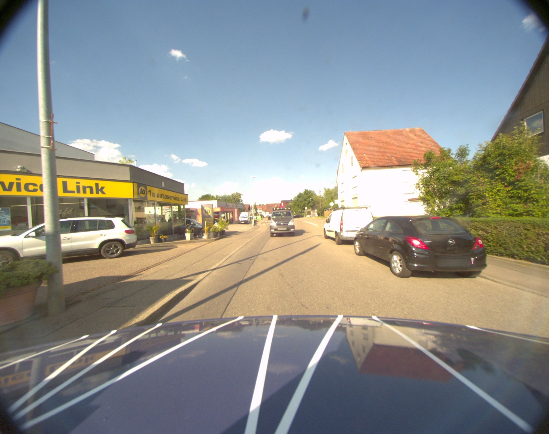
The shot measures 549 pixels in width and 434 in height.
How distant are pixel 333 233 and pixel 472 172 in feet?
18.6

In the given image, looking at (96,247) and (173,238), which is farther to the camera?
(173,238)

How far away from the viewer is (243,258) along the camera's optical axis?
25.1ft

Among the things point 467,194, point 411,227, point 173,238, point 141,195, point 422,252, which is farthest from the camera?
point 173,238

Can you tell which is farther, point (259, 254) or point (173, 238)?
point (173, 238)

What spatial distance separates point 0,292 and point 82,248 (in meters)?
5.87

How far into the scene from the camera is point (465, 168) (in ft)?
23.0

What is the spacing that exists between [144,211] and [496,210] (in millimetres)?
19348

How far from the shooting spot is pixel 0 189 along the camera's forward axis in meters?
7.04

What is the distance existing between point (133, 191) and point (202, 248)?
4452 mm

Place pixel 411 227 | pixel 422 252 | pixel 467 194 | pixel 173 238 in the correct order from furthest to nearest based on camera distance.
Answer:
pixel 173 238, pixel 467 194, pixel 411 227, pixel 422 252

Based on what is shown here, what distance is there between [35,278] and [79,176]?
27.7ft

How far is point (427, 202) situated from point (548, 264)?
4.93m

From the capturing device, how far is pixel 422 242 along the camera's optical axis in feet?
13.4

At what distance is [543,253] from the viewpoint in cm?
472

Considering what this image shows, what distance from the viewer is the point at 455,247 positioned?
3951mm

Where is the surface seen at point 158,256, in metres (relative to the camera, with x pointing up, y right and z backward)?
(-1.66, -5.26, -8.67)

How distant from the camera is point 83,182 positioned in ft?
27.9

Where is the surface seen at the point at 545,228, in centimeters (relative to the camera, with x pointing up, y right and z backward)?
(-22, 616, -440)

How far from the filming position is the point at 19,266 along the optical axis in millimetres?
6041

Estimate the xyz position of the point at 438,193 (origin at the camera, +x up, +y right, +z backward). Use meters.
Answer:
(1.08, 6.80, -8.05)

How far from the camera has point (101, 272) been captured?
611 centimetres

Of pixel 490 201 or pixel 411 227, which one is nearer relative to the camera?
pixel 411 227
